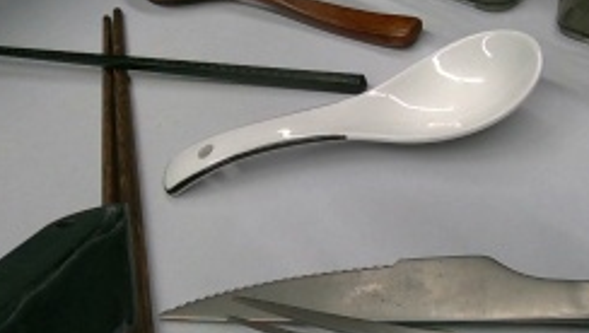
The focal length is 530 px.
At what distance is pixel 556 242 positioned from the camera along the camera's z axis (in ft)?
0.464

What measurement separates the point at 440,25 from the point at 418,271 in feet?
0.392

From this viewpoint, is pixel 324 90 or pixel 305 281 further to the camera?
pixel 324 90

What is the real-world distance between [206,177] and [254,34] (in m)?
0.086

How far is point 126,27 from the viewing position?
0.925 ft

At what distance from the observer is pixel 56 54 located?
269 millimetres

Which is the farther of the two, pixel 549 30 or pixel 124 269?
pixel 549 30

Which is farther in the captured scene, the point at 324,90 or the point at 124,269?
the point at 324,90

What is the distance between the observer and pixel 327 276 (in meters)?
0.151

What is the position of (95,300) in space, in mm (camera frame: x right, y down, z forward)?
(-28, 19, 74)

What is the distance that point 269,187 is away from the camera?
0.182 metres

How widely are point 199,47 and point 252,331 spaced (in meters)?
0.151

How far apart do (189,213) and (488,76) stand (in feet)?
0.365

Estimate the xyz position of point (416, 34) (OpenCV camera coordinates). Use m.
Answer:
(0.050, -0.053, 0.211)

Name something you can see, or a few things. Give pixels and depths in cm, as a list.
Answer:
- steel knife (442,288): 13.9 cm

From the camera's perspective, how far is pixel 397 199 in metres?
0.165

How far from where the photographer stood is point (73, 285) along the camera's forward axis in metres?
0.069

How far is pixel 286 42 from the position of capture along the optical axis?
23.7 cm
